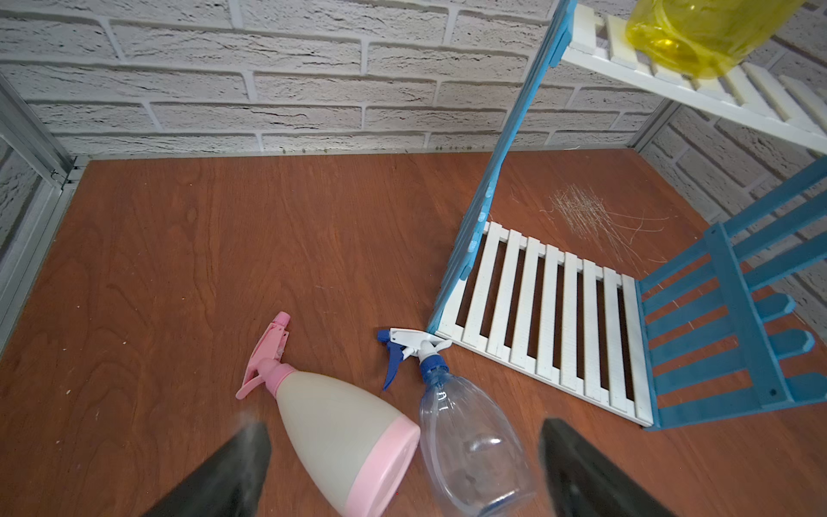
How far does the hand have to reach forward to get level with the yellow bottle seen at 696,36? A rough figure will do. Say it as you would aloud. one hundred eighty-two millimetres
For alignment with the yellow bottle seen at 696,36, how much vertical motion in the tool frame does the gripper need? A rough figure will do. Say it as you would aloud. one hundred thirty millimetres up
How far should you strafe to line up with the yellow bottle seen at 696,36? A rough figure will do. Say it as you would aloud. one hundred ninety-nine millimetres to the right
